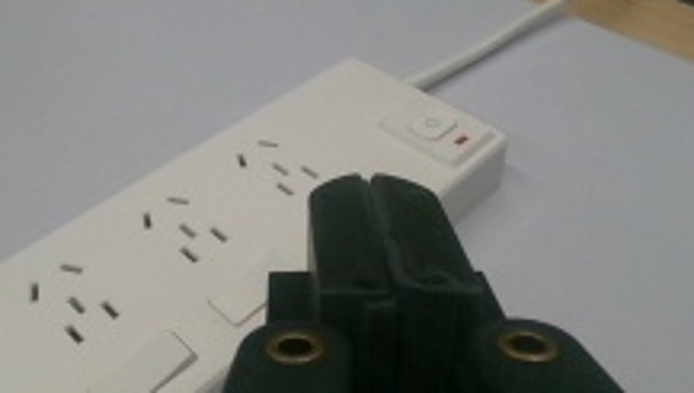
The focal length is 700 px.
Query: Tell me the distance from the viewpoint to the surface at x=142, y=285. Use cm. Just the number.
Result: 22.1
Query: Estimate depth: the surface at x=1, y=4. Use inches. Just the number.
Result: 15.8
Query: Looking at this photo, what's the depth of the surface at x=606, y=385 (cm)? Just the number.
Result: 6.7
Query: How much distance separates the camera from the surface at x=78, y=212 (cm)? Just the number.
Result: 27.8
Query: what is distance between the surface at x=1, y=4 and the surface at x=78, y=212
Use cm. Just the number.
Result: 20.1
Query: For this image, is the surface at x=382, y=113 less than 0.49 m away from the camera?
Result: yes
